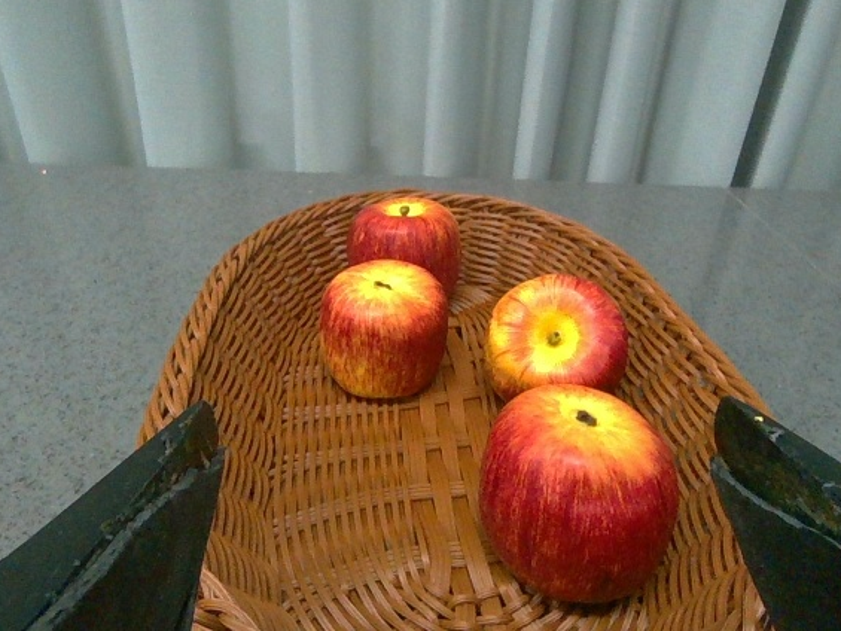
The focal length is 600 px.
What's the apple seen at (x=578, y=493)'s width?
Approx. 6.6 centimeters.

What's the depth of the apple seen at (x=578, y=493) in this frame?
Approx. 18.8 centimeters.

